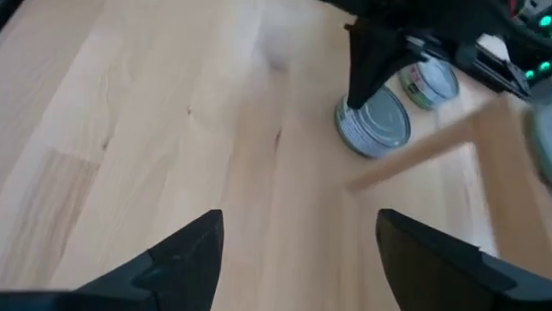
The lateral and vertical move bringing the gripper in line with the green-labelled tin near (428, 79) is 8 inches to the right and 1 inch up.
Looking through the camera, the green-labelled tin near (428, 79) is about 17 inches away.
